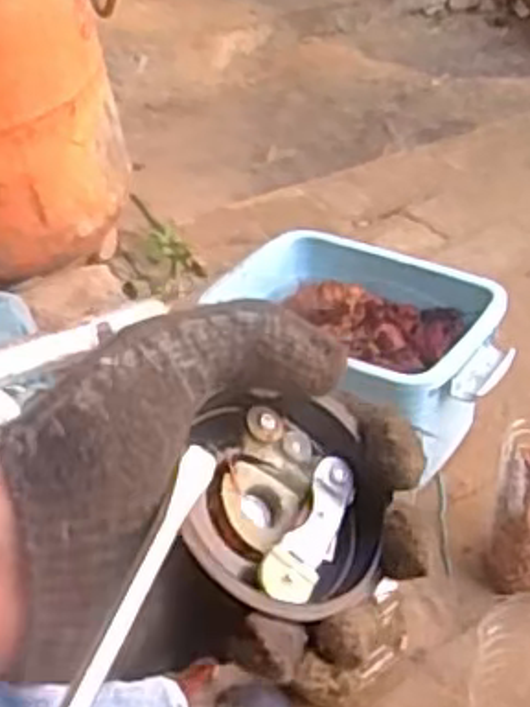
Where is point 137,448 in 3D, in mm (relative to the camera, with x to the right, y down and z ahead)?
(-31, 23, 261)

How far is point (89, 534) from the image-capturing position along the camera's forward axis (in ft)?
0.846

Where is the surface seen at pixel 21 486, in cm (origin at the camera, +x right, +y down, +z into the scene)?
(-5.8, 3.2, 25.5)

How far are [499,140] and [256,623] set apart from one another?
1.420 metres

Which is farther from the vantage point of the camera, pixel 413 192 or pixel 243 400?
pixel 413 192

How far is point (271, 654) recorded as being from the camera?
0.854 feet

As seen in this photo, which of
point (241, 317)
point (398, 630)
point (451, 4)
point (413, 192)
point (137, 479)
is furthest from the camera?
point (451, 4)

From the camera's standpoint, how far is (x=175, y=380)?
27.2 cm

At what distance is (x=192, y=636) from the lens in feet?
0.978

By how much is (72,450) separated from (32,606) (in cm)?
4.0

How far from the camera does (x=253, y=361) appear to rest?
0.293 m

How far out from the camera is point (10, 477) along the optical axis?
25.5cm

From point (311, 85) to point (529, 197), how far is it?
487 millimetres

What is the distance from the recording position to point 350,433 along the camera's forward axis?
0.316 meters

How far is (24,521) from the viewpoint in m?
0.255

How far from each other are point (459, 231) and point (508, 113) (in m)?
0.348

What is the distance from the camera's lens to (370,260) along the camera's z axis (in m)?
1.061

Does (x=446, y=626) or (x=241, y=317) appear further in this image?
(x=446, y=626)

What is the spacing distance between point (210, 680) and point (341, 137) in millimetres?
1024

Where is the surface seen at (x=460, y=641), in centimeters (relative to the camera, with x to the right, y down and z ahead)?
(15.9, 23.4, 84.8)

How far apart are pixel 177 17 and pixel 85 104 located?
0.651 m

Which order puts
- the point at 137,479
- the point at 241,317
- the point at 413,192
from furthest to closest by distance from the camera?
the point at 413,192, the point at 241,317, the point at 137,479

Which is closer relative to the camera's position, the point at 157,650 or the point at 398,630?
the point at 157,650
